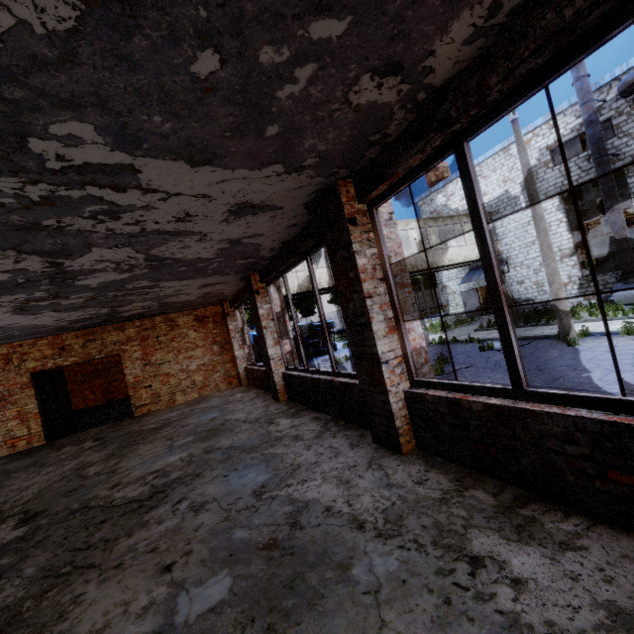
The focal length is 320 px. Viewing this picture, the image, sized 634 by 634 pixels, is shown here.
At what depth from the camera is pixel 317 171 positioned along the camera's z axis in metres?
3.29

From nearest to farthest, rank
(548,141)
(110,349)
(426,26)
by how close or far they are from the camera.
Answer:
(426,26) → (110,349) → (548,141)

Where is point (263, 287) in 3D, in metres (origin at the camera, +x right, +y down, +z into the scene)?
(-1.32, -0.72, 7.77)

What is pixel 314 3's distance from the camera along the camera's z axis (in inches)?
60.9

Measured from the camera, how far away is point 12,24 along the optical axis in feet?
4.37

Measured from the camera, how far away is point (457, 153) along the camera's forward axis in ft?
8.44

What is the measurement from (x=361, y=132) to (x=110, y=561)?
446 cm

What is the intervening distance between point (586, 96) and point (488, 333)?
12506mm

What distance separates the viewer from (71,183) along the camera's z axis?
98.8 inches

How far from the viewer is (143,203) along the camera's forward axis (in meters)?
3.09

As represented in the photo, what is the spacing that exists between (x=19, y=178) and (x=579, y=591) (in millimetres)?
4345

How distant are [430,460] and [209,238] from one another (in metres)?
3.97

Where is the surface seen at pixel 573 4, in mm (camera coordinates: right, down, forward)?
(1359, -1659, 1683)

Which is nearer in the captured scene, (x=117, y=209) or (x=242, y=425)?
(x=117, y=209)

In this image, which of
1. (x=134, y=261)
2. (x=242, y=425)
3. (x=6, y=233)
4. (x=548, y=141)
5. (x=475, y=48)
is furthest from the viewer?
(x=548, y=141)

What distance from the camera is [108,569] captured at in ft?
9.15

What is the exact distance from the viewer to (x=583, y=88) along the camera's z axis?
15609 millimetres

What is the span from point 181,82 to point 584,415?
10.5ft

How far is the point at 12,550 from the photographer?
353 centimetres

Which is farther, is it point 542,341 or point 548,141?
point 548,141

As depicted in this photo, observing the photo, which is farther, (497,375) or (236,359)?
(236,359)

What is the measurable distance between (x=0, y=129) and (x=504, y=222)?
25.1 meters

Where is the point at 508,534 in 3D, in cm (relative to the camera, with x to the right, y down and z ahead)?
(129, 146, 213)
